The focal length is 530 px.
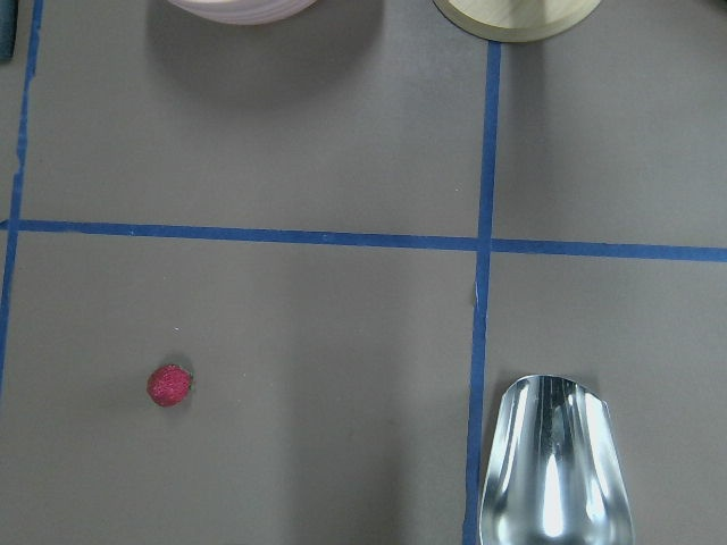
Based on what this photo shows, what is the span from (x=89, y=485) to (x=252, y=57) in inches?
14.82

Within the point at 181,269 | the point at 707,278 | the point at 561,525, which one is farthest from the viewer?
the point at 181,269

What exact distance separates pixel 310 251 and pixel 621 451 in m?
0.271

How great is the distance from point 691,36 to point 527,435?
1.032 ft

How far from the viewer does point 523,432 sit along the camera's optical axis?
0.366 meters

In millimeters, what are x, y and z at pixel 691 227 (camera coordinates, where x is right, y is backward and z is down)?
(234, -377, -31)

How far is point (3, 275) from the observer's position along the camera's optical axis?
0.453 meters

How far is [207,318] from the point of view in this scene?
0.424m

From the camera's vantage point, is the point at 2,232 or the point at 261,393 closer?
the point at 261,393

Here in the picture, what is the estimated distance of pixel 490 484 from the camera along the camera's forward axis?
1.176 feet

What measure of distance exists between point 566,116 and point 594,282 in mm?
126

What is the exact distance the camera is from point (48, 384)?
1.443ft

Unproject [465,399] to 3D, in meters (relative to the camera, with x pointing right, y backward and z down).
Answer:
(0.075, -0.391, 0.096)

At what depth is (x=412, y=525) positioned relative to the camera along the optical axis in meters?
0.391

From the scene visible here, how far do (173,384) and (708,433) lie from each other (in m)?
0.388

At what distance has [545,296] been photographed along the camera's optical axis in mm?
388

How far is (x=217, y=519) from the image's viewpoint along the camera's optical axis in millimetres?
412

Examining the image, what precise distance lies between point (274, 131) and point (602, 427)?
0.331 metres

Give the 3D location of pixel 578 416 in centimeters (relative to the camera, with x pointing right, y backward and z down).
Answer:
(14.8, -36.5, 10.1)

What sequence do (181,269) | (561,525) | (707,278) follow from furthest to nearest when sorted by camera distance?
(181,269) → (707,278) → (561,525)

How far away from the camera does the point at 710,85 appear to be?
15.00 inches

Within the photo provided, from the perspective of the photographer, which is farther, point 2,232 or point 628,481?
point 2,232

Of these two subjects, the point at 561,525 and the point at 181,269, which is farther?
the point at 181,269
